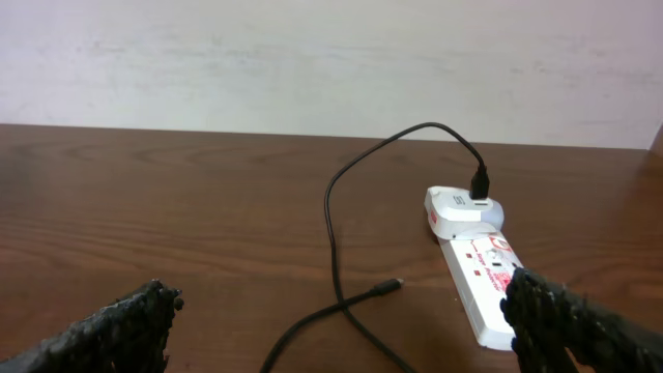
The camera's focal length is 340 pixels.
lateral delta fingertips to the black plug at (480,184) 151 millimetres to the right
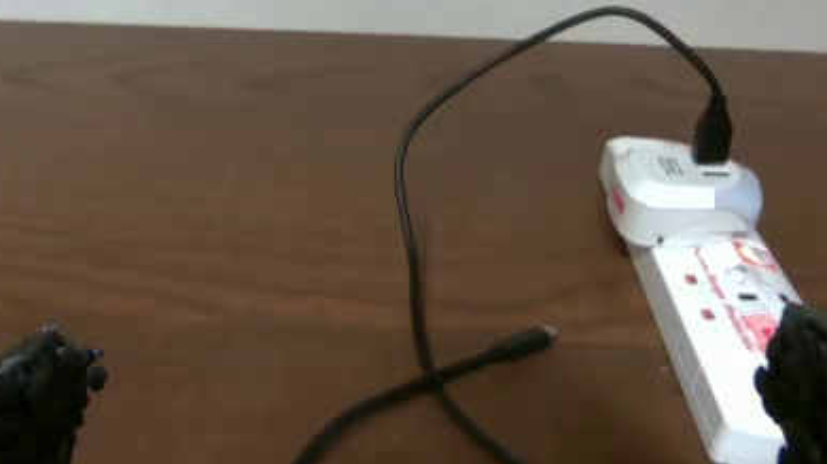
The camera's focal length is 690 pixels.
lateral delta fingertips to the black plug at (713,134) 151 millimetres to the right
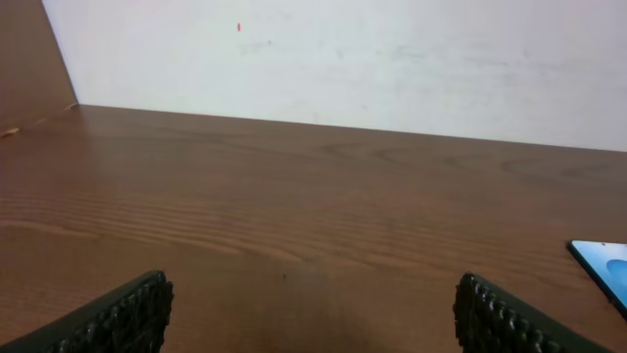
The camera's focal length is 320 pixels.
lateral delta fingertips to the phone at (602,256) 308 millimetres to the right
